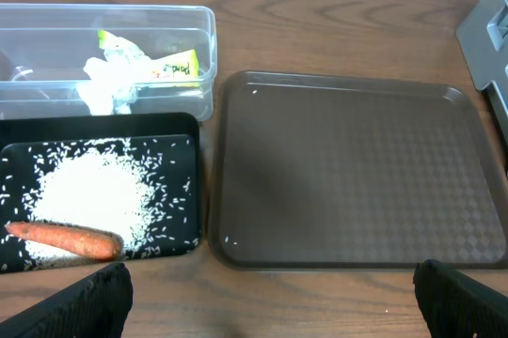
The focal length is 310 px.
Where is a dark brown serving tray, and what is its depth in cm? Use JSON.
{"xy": [354, 169], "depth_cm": 43.1}
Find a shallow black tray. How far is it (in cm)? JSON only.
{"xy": [197, 188], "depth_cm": 39.5}
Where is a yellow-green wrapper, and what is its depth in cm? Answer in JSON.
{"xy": [171, 65], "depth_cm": 46.0}
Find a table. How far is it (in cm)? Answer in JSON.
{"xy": [203, 300], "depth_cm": 34.3}
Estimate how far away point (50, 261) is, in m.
0.342
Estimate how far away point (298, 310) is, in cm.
34.8
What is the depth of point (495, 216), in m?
0.420
